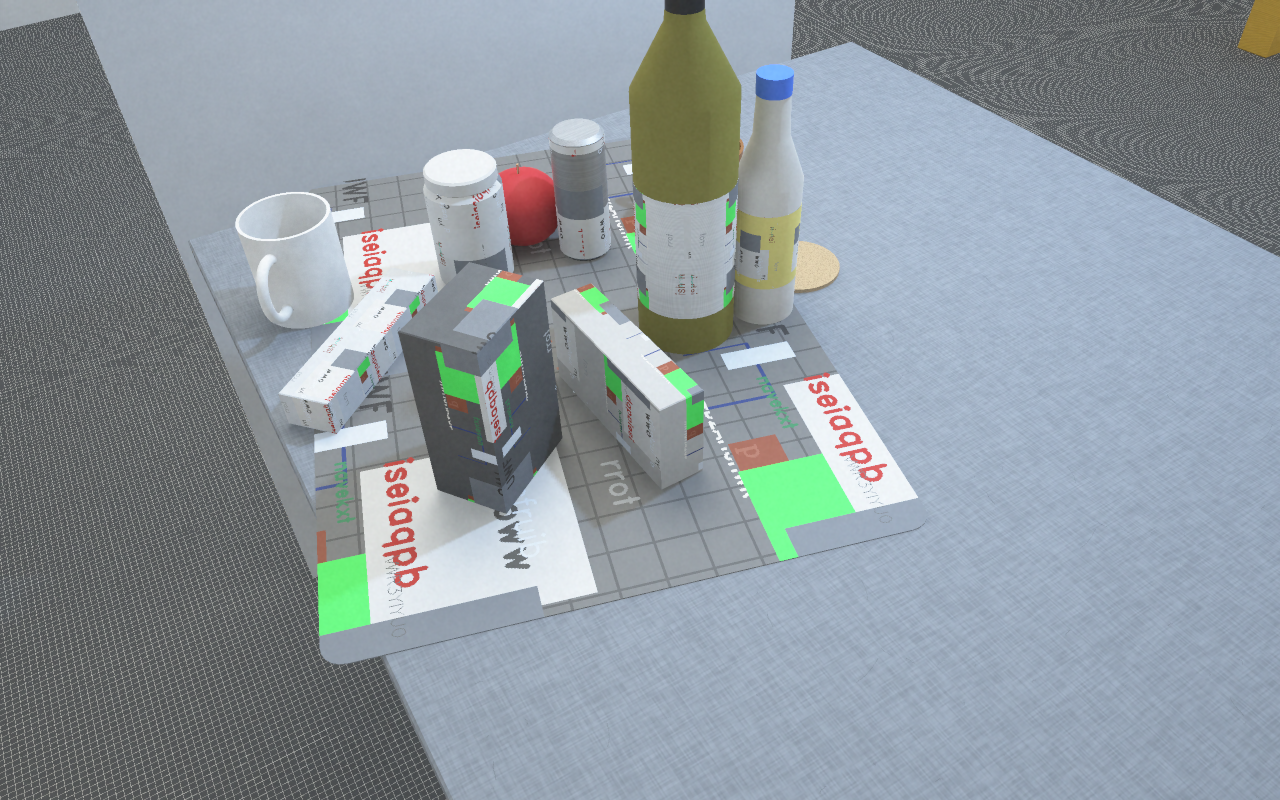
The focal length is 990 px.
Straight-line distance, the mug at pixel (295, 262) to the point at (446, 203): 14.6 cm.
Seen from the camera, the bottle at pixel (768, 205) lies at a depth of 83.8 cm.
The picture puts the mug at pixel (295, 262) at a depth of 89.5 cm.
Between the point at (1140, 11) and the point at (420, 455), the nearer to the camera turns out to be the point at (420, 455).
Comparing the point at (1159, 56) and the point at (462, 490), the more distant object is the point at (1159, 56).
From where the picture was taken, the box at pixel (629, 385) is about 74.5 cm away.
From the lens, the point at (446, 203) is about 90.4 cm away.
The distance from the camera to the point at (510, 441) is 73.1 cm.
